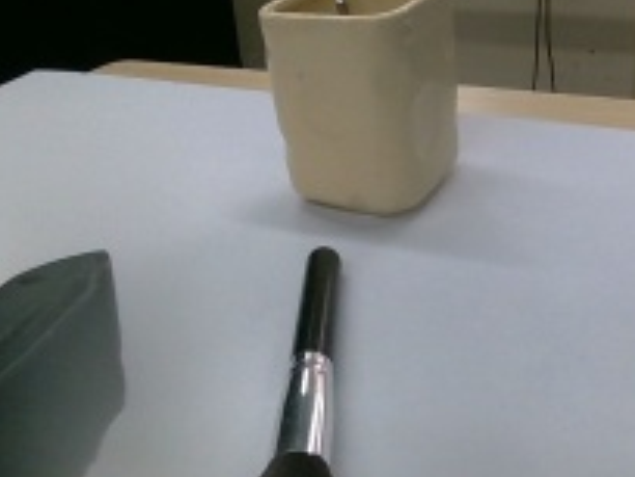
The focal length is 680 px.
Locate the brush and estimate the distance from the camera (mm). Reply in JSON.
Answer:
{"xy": [300, 419], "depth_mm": 230}

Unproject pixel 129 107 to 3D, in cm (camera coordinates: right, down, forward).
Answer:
(-15.4, -10.9, 57.6)

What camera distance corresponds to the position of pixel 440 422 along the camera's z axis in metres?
0.239

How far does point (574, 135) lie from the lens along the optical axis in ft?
1.352

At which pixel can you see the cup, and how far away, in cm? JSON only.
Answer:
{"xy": [362, 91], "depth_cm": 32.0}

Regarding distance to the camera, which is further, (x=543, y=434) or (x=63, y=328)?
(x=543, y=434)

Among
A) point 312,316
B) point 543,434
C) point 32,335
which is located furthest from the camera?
point 312,316

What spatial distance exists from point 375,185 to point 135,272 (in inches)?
5.12

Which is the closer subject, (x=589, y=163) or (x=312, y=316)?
(x=312, y=316)

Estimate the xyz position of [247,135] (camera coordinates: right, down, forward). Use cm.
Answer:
(-4.9, -7.3, 48.8)

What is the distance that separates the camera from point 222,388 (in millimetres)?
272

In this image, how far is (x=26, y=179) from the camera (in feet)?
1.564

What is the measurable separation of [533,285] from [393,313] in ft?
0.210

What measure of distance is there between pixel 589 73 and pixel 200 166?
126.4 centimetres

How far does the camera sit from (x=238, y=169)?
0.440 metres

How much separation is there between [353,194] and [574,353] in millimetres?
148

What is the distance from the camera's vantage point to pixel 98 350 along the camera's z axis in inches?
3.31

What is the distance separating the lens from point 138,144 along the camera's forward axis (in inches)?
19.76

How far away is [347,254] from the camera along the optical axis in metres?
0.339
